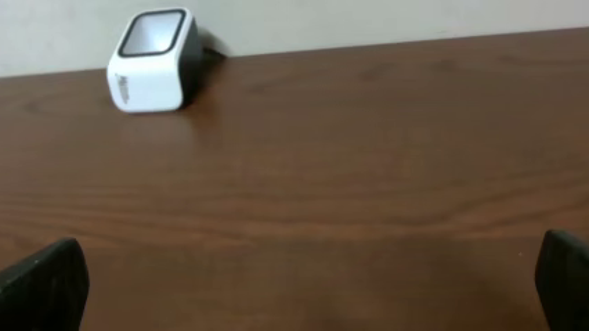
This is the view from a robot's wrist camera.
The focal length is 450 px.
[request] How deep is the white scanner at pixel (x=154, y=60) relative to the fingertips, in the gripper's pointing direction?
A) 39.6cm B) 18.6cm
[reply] A
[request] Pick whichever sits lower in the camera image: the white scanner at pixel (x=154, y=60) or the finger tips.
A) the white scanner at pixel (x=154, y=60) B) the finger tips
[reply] B
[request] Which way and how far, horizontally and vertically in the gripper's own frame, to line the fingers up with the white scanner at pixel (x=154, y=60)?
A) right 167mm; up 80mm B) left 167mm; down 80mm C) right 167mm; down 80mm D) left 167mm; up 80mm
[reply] B
